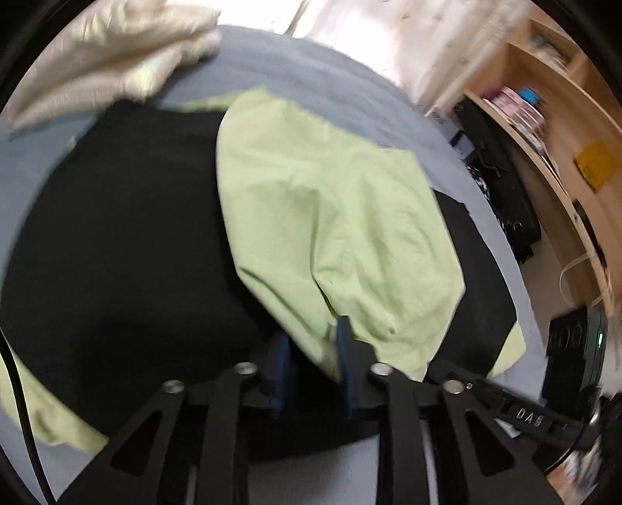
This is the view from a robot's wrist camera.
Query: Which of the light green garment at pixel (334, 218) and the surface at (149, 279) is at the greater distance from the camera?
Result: The light green garment at pixel (334, 218)
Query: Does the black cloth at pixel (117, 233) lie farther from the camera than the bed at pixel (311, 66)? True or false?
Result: False
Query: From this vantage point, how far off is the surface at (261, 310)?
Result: 13.5 centimetres
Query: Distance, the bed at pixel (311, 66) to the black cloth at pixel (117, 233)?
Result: 63.4 centimetres
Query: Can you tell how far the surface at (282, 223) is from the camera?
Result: 14.0 centimetres
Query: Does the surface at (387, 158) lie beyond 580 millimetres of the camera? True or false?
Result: False
